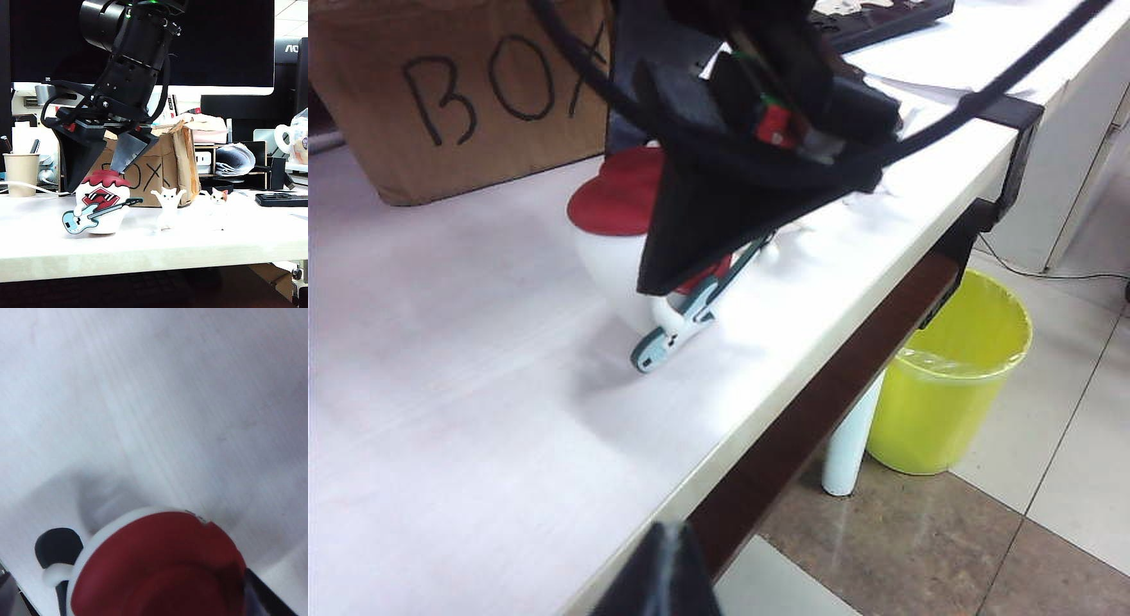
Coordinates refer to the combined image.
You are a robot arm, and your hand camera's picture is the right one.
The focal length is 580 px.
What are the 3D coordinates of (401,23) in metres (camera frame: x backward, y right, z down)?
(-0.283, -0.159, -0.139)

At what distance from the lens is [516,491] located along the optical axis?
20.3cm

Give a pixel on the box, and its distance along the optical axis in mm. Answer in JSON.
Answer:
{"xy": [450, 104], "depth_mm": 314}

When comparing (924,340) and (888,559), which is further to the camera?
(924,340)

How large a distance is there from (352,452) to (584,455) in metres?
0.087

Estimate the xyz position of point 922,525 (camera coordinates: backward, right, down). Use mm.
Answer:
(-898, 295, 332)

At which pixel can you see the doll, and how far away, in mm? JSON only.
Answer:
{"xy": [608, 249], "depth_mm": 211}

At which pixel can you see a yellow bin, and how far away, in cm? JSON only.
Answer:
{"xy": [944, 370], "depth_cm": 86.6}

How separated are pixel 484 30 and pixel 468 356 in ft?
0.568

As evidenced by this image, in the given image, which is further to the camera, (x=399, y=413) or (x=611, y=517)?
(x=399, y=413)

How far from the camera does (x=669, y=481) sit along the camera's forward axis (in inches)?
8.03

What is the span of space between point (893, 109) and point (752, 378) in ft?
0.442

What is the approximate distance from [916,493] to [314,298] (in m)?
0.876

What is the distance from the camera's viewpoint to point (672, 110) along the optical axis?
132 millimetres

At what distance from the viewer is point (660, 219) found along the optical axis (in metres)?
0.174

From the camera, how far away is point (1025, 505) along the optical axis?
92.3 cm

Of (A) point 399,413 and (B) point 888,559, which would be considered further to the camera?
(B) point 888,559

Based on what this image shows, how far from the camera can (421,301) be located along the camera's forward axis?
0.274 metres

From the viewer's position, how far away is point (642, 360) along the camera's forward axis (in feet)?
0.743

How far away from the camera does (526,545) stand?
0.189 meters
